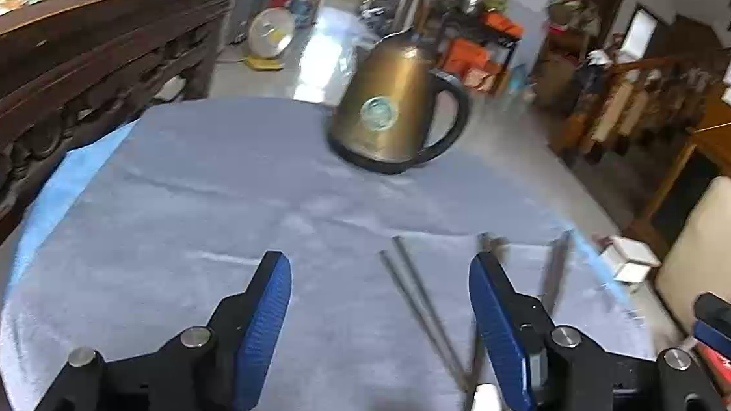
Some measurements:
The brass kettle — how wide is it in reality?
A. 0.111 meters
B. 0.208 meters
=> B
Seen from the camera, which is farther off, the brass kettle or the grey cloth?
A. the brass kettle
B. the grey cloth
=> A
